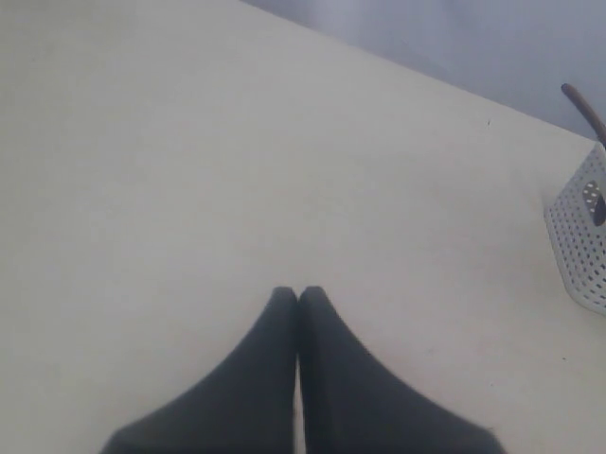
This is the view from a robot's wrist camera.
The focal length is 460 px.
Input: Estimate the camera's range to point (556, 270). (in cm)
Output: 41.8 cm
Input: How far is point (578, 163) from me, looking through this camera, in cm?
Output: 60.1 cm
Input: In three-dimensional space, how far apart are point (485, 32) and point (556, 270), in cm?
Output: 40.0 cm
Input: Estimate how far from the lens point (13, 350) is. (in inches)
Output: 9.1 in
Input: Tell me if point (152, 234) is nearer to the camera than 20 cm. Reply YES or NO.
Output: NO
